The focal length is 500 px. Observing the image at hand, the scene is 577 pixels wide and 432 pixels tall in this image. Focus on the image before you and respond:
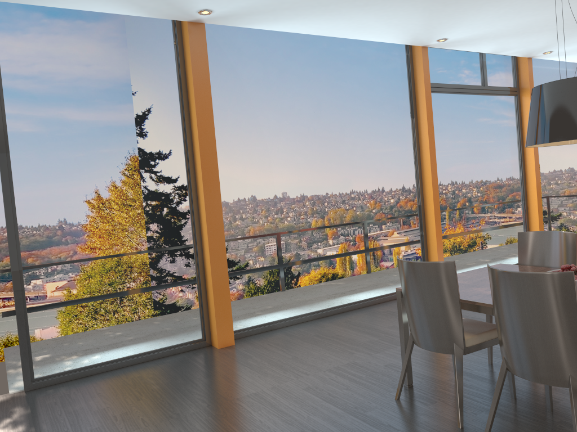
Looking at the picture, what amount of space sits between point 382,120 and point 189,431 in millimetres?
4359

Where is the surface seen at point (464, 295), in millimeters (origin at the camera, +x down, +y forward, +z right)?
(527, 3132, 1100)

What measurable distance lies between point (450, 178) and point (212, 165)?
11.7ft

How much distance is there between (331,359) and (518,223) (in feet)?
15.5

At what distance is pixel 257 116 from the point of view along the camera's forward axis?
531 cm

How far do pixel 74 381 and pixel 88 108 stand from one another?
238cm

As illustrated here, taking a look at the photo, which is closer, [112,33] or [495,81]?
[112,33]

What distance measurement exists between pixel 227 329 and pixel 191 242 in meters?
0.93

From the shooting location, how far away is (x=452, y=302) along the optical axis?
9.75 feet

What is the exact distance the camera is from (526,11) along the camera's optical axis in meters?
5.31

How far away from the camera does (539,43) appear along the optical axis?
6698 mm

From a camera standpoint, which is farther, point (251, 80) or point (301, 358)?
point (251, 80)

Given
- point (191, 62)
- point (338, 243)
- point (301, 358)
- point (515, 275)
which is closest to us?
point (515, 275)

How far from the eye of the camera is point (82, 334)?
4.39 metres

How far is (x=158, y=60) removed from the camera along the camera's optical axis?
15.6 ft

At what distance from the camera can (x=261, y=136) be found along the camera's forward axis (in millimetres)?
5331

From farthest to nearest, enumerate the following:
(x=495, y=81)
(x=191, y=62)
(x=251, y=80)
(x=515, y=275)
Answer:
(x=495, y=81)
(x=251, y=80)
(x=191, y=62)
(x=515, y=275)

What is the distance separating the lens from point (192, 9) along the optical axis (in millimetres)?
4442

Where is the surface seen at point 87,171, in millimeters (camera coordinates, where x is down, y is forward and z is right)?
(-358, 4425, -1784)

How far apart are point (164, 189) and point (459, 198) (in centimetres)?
415

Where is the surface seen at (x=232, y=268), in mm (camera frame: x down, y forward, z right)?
(581, 5138, -577)

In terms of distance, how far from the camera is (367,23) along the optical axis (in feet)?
17.2
